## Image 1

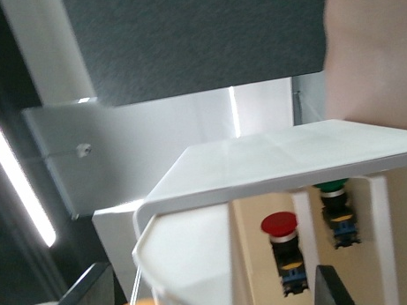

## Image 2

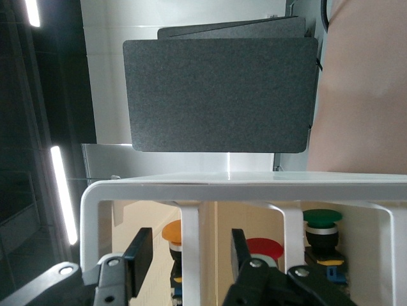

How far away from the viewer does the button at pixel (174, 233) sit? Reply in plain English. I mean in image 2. Roughly 21.5 cm from the viewpoint.
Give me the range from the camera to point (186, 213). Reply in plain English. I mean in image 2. That's 16.2 cm.
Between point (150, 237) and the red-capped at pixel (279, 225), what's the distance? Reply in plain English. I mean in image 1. The distance is about 12.9 cm.
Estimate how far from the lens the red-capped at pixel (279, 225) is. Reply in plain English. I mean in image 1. 32.4 cm or so.
